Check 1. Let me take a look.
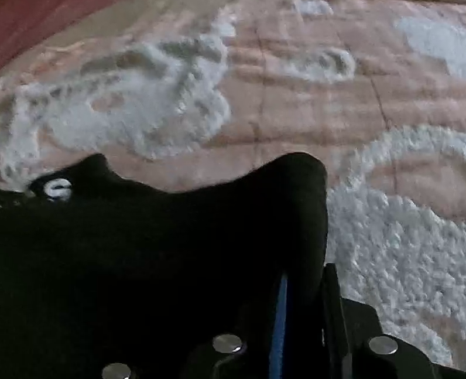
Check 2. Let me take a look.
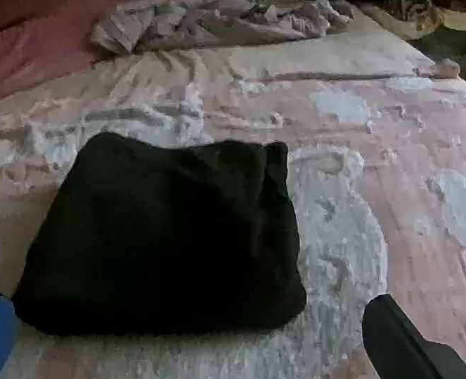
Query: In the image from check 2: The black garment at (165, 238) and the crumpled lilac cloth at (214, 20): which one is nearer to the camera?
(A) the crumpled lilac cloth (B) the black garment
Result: B
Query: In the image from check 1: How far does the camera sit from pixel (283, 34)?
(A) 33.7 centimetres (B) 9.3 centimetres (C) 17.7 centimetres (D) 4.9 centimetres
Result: A
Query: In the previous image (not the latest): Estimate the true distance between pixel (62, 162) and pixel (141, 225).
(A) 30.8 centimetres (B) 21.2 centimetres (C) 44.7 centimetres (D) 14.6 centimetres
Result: D
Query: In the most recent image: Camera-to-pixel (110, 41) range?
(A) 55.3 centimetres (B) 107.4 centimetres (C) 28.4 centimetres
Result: B
